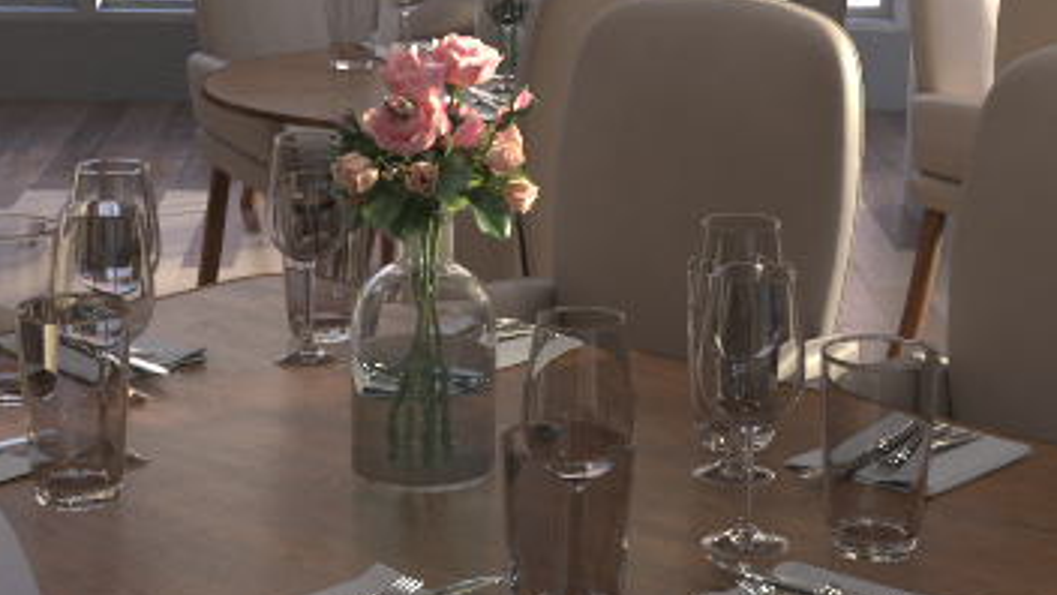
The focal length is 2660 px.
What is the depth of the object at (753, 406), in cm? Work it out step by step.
Edge pixels: (751, 262), (751, 567)
Real size: about 26.1 cm
Size in the image = 567 - 262 = 305 px
Distance = focal length * real size / size in the image = 2660 * 26.1 / 305 = 227.6 cm
